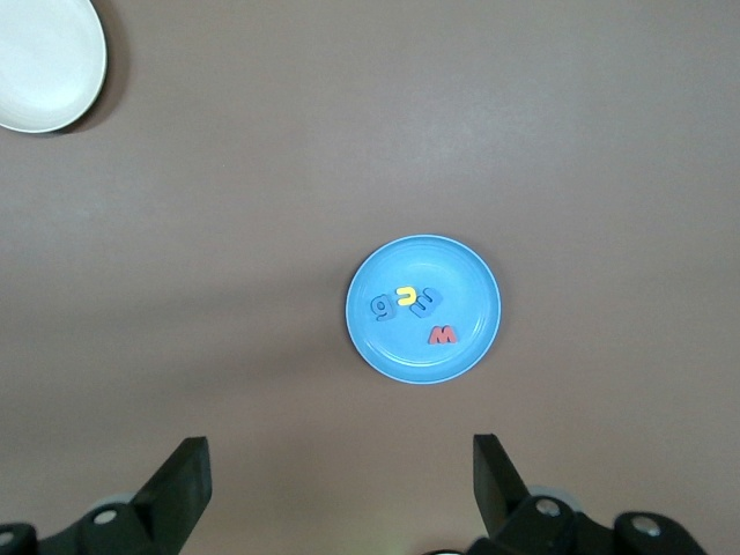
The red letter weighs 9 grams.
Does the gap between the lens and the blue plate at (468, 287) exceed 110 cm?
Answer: no
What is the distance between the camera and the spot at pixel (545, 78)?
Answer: 54.1 cm
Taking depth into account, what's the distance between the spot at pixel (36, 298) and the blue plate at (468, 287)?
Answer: 58.6 cm
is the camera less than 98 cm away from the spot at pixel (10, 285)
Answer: yes
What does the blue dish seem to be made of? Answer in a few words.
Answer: It looks like plastic
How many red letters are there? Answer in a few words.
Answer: One red letter
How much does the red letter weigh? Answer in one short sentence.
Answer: The red letter weighs 9 grams.
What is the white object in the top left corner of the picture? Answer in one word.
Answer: Plate
